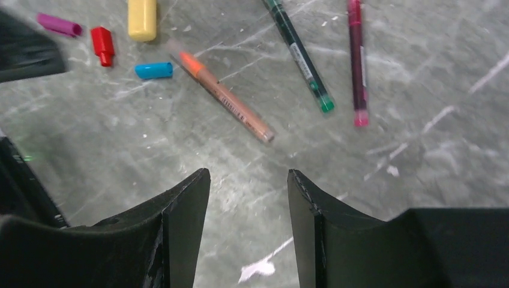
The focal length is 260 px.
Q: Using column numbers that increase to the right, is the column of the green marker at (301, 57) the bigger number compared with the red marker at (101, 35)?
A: yes
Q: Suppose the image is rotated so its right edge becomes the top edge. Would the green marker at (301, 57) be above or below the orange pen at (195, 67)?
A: above
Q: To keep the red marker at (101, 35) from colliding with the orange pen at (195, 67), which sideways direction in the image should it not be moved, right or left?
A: right
